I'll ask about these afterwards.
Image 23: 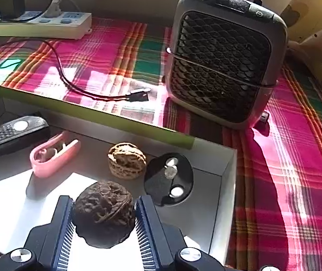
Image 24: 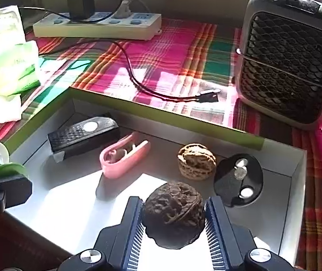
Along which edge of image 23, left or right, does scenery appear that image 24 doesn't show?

right

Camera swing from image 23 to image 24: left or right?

left

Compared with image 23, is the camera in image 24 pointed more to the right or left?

left

